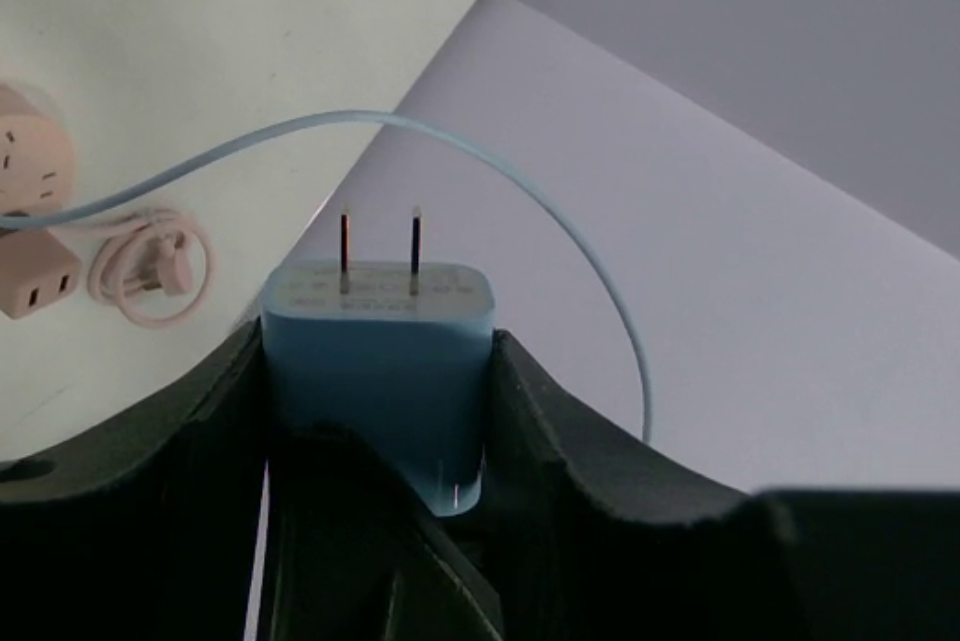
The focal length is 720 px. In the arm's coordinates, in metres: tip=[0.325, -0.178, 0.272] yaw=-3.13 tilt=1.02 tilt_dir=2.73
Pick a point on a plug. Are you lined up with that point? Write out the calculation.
Plug: at (375, 346)
Spot straight below the gripper: left of the image
Gap right in the image ≈ -0.006 m, after correcting for the viewing angle (in raw pixels, the point is right of the landing spot)
Gap up in the image ≈ 0.026 m
Image right, in the arm's axes = (cos(yaw), sin(yaw)) = (cos(-3.13), sin(-3.13)) = (-1.000, -0.012)
Image up, in the arm's axes = (-sin(yaw), cos(yaw)) = (0.012, -1.000)
Move = gap right × image right + gap up × image up = -0.006 × (-1.000, -0.012) + 0.026 × (0.012, -1.000) = (0.006, -0.026) m
New position = tip + move = (0.325, -0.178) + (0.006, -0.026) = (0.331, -0.204) m
Length of the move = √(0.006² + (-0.026)²) = 0.027 m
Lined up (within 0.02 m)? 0.027 ≥ 0.02, so no
